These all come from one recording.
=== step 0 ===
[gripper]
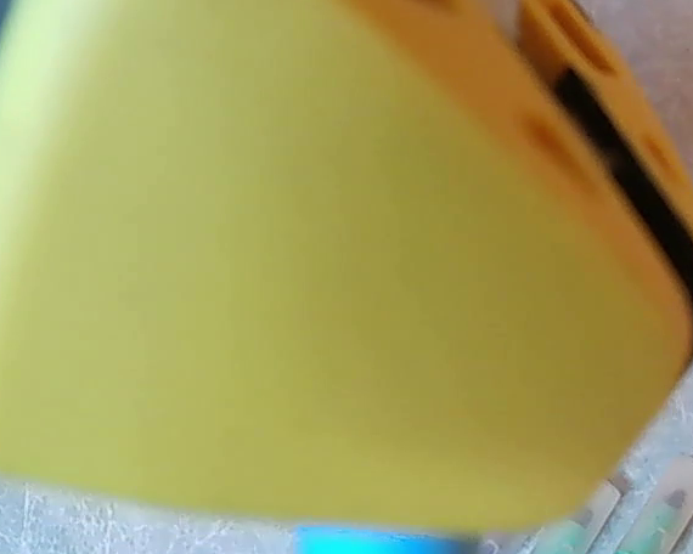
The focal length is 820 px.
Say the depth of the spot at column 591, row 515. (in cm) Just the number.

24.4

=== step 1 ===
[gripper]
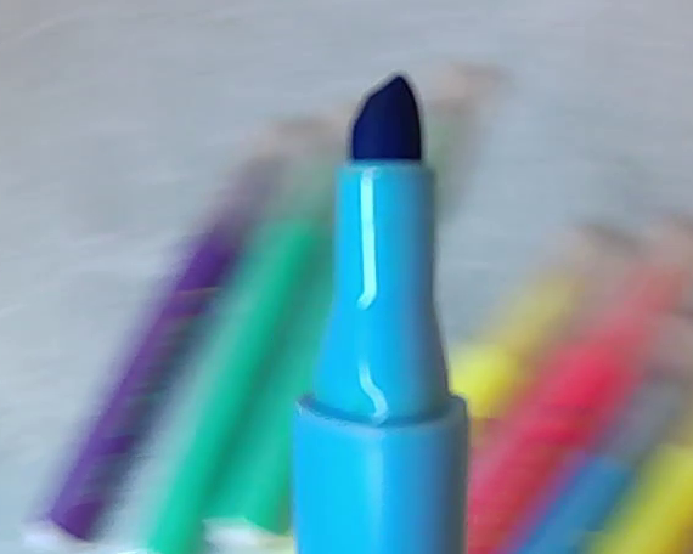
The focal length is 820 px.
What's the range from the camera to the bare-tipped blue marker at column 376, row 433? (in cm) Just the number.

6.0

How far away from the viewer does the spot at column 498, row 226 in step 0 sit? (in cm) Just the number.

3.8

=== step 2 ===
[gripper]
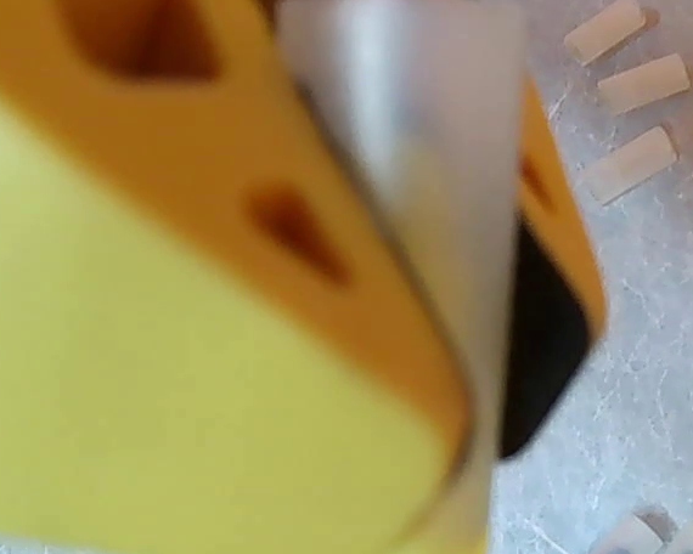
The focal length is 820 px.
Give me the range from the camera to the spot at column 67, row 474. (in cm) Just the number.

4.4

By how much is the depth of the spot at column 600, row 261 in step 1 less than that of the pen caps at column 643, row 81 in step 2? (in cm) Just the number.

12.8

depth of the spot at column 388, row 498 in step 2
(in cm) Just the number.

4.6

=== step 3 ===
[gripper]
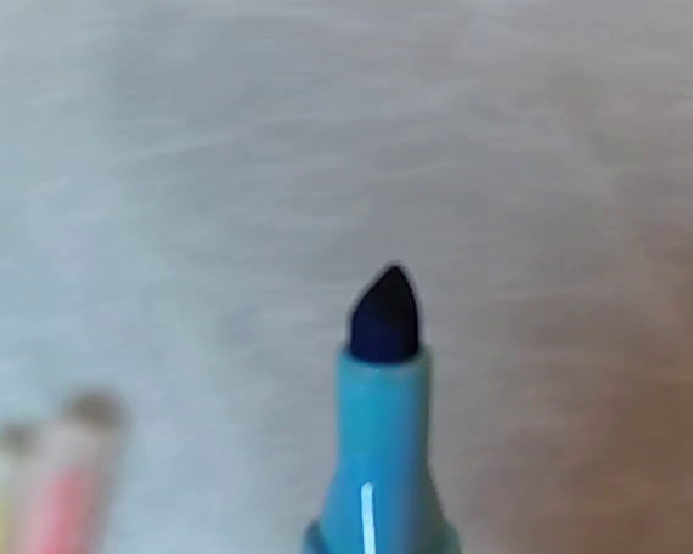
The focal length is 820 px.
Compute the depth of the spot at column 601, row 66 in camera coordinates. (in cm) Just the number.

16.6

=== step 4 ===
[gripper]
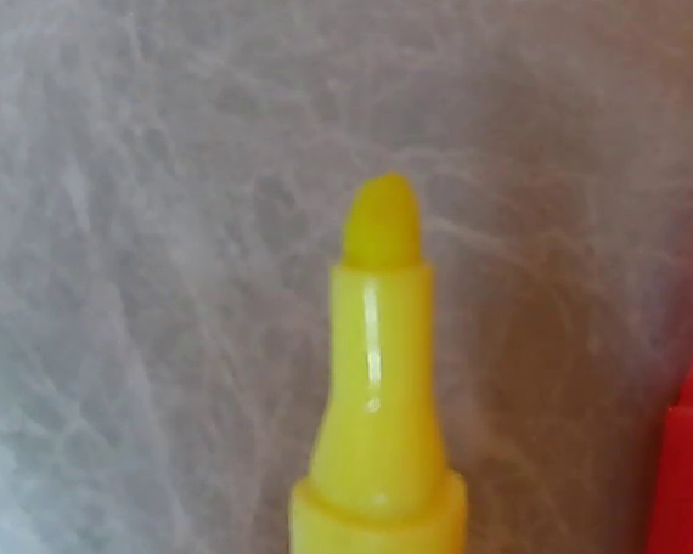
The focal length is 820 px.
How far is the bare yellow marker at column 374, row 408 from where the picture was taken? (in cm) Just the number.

6.6

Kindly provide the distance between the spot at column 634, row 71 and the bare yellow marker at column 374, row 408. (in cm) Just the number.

7.1

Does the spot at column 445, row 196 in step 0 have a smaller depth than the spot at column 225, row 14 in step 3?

Yes

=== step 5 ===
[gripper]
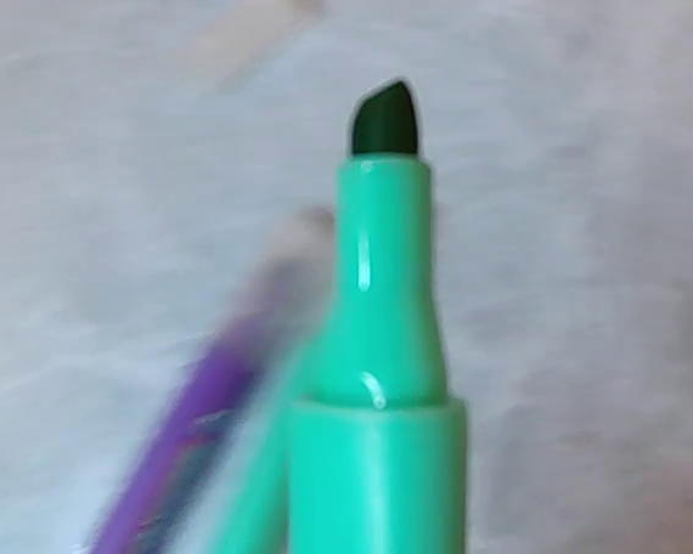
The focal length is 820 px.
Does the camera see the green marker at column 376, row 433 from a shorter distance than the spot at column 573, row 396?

Yes

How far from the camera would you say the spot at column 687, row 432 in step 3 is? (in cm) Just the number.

15.1

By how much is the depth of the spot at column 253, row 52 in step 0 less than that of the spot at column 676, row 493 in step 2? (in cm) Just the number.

20.3

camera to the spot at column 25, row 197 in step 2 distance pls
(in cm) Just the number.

3.6

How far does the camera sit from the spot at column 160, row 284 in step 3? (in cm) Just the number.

17.1

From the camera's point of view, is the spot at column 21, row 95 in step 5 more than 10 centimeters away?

Yes

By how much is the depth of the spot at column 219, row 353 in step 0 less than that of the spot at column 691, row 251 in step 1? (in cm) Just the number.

14.7

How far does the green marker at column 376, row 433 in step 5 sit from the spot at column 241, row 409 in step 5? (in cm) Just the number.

13.9

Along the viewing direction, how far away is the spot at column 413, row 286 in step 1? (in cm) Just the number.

6.2

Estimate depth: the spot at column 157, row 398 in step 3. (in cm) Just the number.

16.6

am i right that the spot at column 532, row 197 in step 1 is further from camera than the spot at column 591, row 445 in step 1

Yes

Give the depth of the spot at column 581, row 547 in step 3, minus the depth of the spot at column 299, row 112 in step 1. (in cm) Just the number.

-8.6

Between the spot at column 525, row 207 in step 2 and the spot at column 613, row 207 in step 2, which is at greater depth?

spot at column 613, row 207 in step 2

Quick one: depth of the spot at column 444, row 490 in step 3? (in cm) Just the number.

15.5

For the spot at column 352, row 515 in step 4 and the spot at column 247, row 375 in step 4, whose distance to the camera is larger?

spot at column 247, row 375 in step 4

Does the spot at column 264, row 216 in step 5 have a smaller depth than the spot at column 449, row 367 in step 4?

No

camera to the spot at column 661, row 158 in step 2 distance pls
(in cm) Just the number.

29.8

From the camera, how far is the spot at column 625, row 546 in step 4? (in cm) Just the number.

10.6

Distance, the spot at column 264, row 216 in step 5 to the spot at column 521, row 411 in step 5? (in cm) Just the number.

8.1

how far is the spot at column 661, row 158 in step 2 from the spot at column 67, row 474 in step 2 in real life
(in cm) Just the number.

29.4

